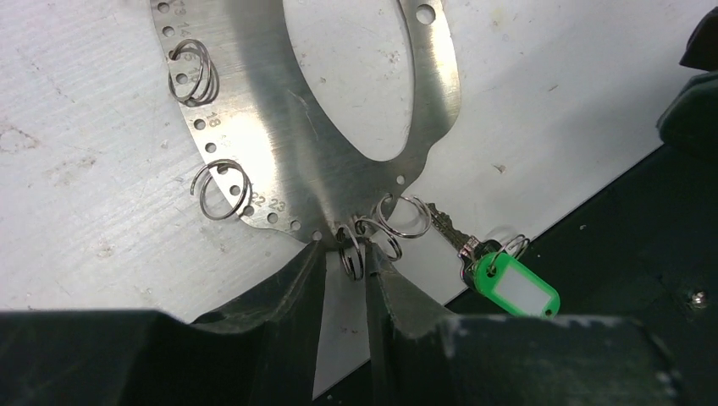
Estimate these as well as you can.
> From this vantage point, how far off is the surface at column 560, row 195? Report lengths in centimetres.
I'd estimate 17.7 cm.
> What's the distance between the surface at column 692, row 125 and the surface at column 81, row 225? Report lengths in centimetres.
Around 18.4 cm.
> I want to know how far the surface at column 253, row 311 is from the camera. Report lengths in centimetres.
I'd estimate 7.7 cm.
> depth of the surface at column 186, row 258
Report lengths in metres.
Its depth is about 0.141 m.
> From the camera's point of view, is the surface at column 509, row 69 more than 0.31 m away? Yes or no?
No
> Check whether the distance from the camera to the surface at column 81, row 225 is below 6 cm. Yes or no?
No
